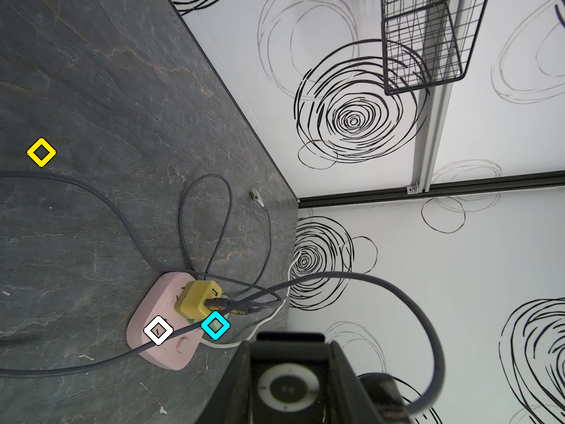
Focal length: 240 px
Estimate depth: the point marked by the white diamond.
Around 285 mm.
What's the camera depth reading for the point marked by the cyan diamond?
About 311 mm from the camera.
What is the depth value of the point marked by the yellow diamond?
About 224 mm from the camera.
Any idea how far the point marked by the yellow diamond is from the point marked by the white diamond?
Looks like 206 mm.
